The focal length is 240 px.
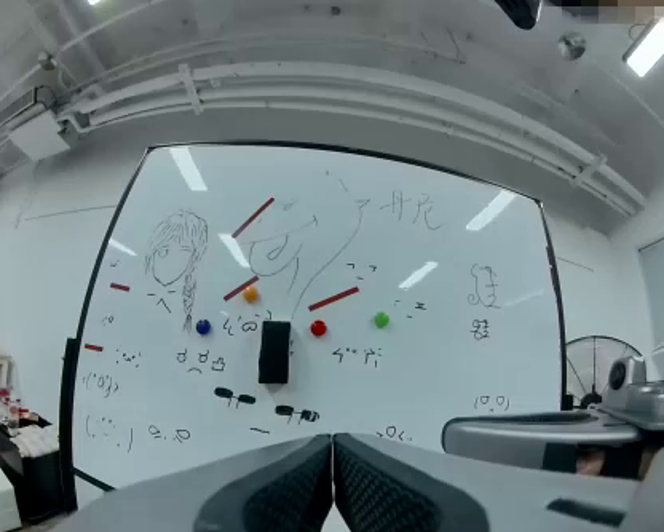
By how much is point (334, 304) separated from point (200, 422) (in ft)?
1.136

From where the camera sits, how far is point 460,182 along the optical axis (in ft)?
2.036

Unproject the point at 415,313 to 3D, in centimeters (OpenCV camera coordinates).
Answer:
(17.0, 9.3, 46.4)

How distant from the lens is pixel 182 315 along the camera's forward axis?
0.431 metres

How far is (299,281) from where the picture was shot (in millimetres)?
474

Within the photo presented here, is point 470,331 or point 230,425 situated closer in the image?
point 230,425

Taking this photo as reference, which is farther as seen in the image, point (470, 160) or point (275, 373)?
point (470, 160)

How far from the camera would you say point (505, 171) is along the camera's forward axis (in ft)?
4.008

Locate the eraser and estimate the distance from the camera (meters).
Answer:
(275,353), 0.384 meters

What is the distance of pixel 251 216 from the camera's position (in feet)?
1.735

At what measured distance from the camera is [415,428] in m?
0.371

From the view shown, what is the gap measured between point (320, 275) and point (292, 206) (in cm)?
17.6

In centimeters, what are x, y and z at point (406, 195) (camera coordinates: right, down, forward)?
(17.9, -17.4, 58.2)

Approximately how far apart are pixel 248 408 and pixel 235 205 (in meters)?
0.436

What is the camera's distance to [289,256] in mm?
495

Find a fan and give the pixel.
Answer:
(600,373)

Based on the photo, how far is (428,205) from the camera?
1.892ft

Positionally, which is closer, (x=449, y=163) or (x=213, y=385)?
(x=213, y=385)

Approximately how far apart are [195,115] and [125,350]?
5.383 ft
